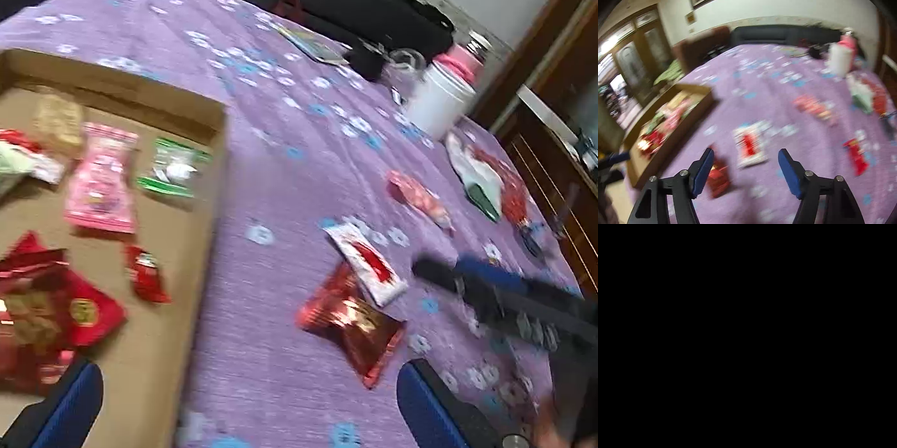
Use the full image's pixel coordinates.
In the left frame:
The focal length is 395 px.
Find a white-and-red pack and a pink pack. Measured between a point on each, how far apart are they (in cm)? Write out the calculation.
White-and-red pack: pixel (366, 257), depth ≈ 30.0 cm
Pink pack: pixel (100, 179), depth ≈ 22.7 cm
Gap in the image plane ≈ 18.9 cm
Depth gap = 30.0 - 22.7 = 7.3 cm
Distance = √(gap in the image plane² + depth gap²) = √(18.9² + 7.3²) = 20.3 cm
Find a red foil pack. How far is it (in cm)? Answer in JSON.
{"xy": [350, 324], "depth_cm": 24.5}
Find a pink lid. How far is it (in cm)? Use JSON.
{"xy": [458, 64], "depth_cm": 56.5}
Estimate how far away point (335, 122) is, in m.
0.435
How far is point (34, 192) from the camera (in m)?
0.222
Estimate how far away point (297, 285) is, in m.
0.266
